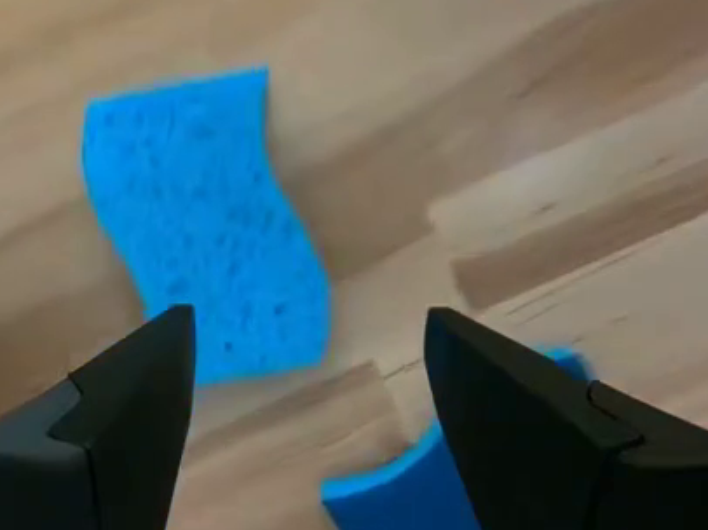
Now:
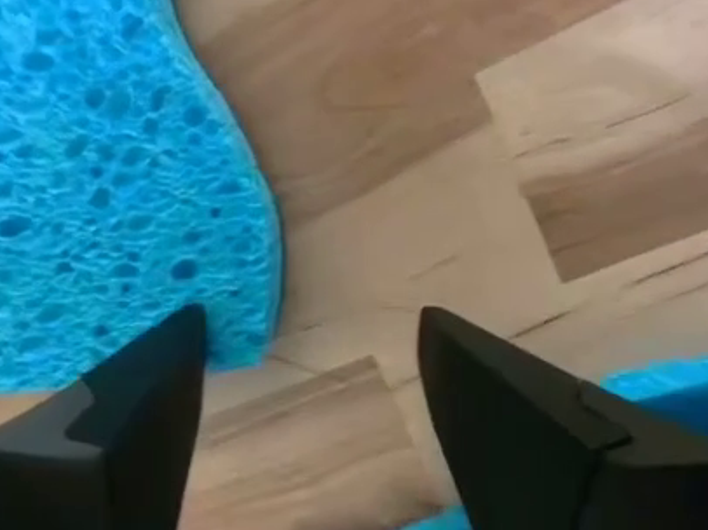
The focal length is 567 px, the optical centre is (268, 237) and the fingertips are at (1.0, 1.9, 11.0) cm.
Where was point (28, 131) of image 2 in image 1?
[191, 231]
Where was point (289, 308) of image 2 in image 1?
[328, 331]
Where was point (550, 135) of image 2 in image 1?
[463, 238]
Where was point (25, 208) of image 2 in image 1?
[185, 273]
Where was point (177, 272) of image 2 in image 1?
[276, 310]
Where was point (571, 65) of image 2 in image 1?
[472, 204]
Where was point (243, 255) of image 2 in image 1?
[317, 300]
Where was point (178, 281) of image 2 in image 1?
[277, 315]
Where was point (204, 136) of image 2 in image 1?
[299, 237]
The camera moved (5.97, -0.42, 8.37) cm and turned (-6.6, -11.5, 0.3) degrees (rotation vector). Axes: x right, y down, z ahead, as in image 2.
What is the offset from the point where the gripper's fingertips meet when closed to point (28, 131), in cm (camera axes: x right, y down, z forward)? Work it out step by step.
Match in image 1: (191, 231)
Lens distortion: small
With the camera's turn undone = (191, 231) rotated by (6.6, 11.5, -0.3) degrees = (305, 165)
Shift in x = 305 - 28 = 277 px
Pixels from centre = 305 - 268 = 37 px
Depth = (focal length × move right - pixels from centre × move ahead) / shift = (567 × 5.97 - 37 × 8.37) / 277 = (3384.99 - 309.69) / 277 = 3075.3 / 277 = 11.1 cm
Right of the camera = (x - centre x) × depth / focal length = (28 - 268) × 11.1 / 567 = -4.7 cm
Down from the camera = (y - centre y) × depth / focal length = (131 - 237) × 11.1 / 567 = -2.1 cm
Offset = (right, down, depth) - fingertips = (-4.7, -2.1, 11.1) - (1.0, 1.9, 11.0) = (-5.7, -4.0, 0.1) cm
If I closed now, would that point be between the fingertips? no
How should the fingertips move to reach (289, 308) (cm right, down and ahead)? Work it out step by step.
Match in image 1: (328, 331)
Lens distortion: small
With the camera's turn undone = (328, 331) rotated by (6.6, 11.5, -0.3) degrees = (446, 267)
Shift in x = 446 - 289 = 157 px
Pixels from centre = 446 - 268 = 178 px
Depth = (focal length × move right - pixels from centre × move ahead) / shift = (567 × 5.97 - 178 × 8.37) / 157 = (3384.99 - 1489.86) / 157 = 1895.13 / 157 = 12.1 cm
Right of the camera = (x - centre x) × depth / focal length = (289 - 268) × 12.1 / 567 = 0.4 cm
Down from the camera = (y - centre y) × depth / focal length = (308 - 237) × 12.1 / 567 = 1.5 cm
Offset = (right, down, depth) - fingertips = (0.4, 1.5, 12.1) - (1.0, 1.9, 11.0) = (-0.6, -0.4, 1.1) cm
If I closed now, would that point be between the fingertips? maybe
